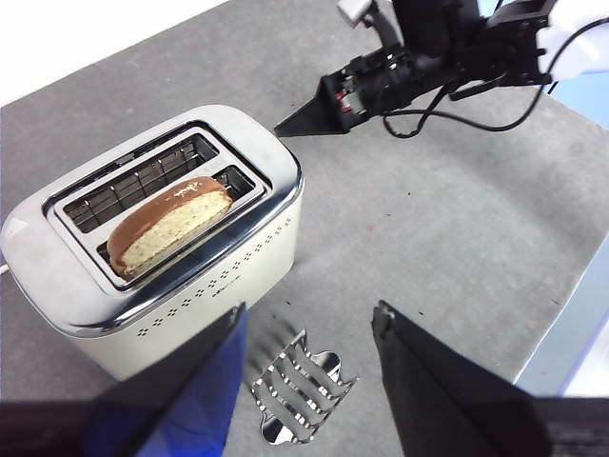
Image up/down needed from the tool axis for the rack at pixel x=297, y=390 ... Down
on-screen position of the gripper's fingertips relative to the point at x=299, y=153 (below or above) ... Below
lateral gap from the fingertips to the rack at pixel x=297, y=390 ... 0.6 inches left
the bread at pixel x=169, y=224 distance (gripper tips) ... 8.9 inches
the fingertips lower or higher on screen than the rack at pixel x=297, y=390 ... Higher
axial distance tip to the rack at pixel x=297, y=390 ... 10.7 inches
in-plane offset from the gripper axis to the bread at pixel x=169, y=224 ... 4.2 inches left; 1.6 inches down
